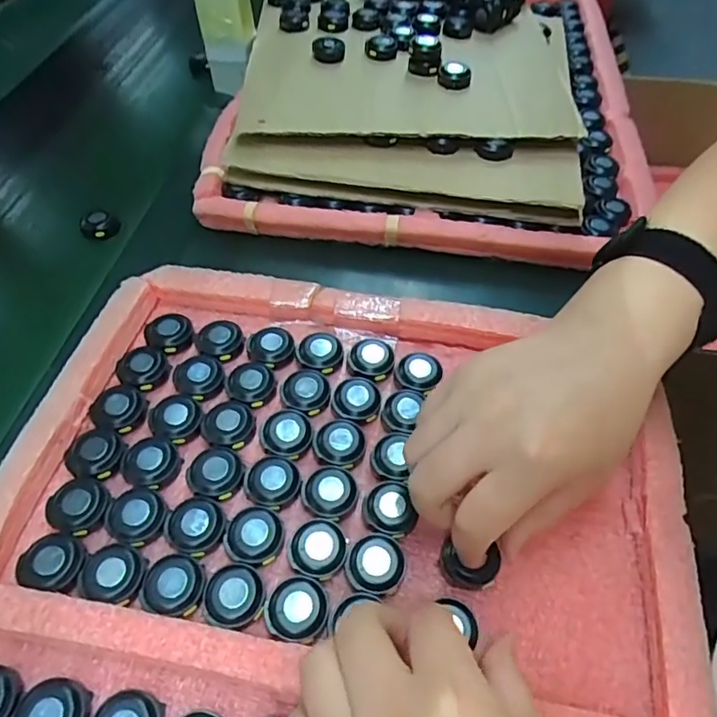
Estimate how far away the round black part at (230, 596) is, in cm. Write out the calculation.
Edge pixels: (236, 564), (236, 629)
Physical size ≈ 3.2 cm
Apparent size = 629 - 564 = 65 px
Focal length ≈ 550 px
Distance from the camera = focal length × physical size / apparent size = 550 × 3.2 / 65 = 27.1 cm
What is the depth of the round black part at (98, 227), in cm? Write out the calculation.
Edge pixels: (80, 225), (120, 225)
Physical size ≈ 3.5 cm
Apparent size = 120 - 80 = 40 px
Distance from the camera = focal length × physical size / apparent size = 550 × 3.5 / 40 = 48.1 cm
